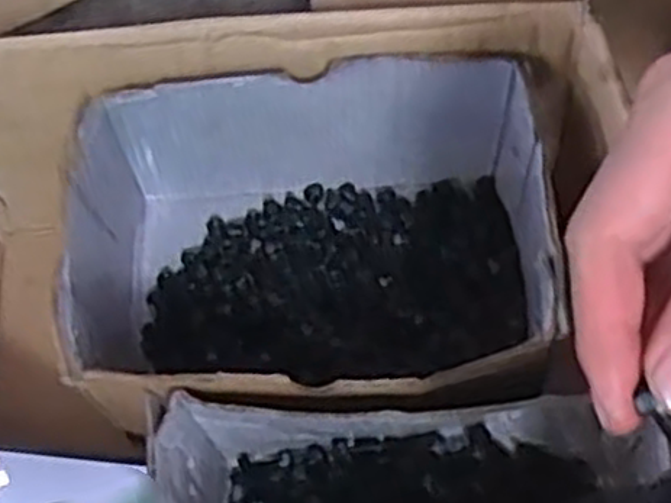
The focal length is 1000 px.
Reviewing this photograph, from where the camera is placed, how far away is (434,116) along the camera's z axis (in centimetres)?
48.7

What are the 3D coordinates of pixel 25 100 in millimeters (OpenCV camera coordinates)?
(-152, -74, 482)

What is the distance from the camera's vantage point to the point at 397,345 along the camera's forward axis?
0.467 m

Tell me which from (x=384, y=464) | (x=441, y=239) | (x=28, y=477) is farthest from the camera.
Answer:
(x=441, y=239)

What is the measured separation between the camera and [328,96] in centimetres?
47.0

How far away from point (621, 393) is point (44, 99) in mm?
337

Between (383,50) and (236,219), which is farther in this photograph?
(236,219)

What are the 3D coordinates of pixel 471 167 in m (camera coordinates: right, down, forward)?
(0.072, -0.045, 0.529)

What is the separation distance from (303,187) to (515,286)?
0.128m

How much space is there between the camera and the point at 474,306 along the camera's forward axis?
0.474 metres

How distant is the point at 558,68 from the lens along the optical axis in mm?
461

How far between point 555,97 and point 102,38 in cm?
21.5

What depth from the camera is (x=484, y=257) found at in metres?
0.493

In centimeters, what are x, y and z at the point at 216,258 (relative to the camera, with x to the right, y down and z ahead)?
(-6.1, 0.4, 51.1)

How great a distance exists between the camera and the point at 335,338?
0.469 m

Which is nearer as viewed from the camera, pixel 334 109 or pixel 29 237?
pixel 334 109

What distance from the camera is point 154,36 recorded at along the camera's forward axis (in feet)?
1.482

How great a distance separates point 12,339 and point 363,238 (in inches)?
7.55

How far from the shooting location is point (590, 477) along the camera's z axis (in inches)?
17.82

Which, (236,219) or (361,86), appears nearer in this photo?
(361,86)

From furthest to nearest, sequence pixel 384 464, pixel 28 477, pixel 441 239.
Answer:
pixel 441 239
pixel 384 464
pixel 28 477

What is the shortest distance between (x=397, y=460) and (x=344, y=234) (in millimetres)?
121

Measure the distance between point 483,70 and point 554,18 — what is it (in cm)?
4.0
